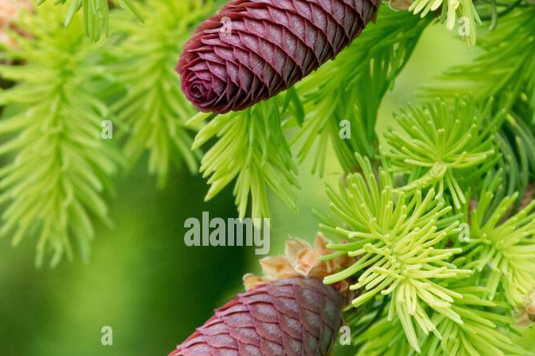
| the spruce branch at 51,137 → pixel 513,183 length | 9.0 cm. |
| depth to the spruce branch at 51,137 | 29.3 cm. |
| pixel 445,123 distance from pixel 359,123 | 2.1 cm. |
